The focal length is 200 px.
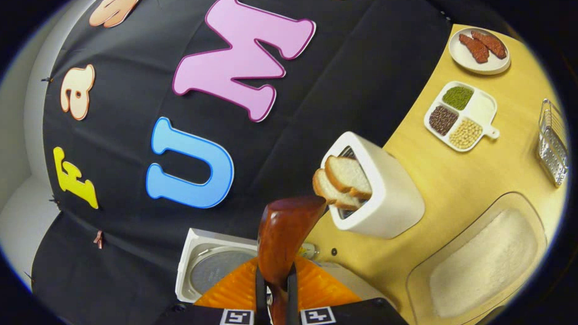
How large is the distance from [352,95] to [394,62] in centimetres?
19.9

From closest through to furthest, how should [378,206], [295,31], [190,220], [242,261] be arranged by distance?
1. [378,206]
2. [242,261]
3. [295,31]
4. [190,220]

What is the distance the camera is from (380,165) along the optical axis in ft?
1.10

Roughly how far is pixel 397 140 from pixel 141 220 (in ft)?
3.19

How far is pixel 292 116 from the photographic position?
21.09 inches

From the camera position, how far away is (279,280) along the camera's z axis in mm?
99

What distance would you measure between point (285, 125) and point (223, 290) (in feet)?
1.66

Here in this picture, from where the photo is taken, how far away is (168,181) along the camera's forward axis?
1.925ft

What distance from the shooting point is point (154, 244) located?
639 millimetres

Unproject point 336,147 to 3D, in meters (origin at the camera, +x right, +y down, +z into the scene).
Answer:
(0.112, -0.040, 0.454)

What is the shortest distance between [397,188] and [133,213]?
89.4cm

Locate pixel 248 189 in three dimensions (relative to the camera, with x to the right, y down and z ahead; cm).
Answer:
(-13.3, 10.0, 63.6)

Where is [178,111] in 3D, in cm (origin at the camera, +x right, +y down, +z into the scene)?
(-31.4, -17.0, 48.8)

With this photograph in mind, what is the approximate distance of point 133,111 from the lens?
0.46 m

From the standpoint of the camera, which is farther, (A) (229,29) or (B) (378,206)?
(A) (229,29)

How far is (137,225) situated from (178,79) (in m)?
0.68

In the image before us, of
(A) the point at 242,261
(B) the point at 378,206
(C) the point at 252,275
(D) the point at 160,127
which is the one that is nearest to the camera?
(C) the point at 252,275

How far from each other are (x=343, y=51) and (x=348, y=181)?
0.41 metres

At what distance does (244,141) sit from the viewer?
0.56 metres

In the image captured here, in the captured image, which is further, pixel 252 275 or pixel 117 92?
pixel 117 92

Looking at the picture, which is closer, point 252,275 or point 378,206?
point 252,275

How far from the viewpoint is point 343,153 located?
1.384 feet

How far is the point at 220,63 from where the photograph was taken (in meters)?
0.43
